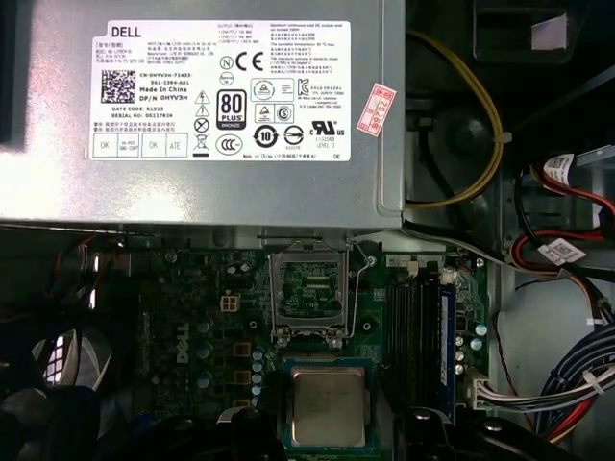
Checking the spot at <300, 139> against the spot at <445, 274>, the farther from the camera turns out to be the spot at <445, 274>.
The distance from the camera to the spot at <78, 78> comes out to 11.3 centimetres.
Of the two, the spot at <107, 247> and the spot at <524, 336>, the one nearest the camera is the spot at <107, 247>.
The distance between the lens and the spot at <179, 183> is 11.2 centimetres.
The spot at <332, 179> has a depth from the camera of 11.2 centimetres.
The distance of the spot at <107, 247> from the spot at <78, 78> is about 13.0 centimetres.
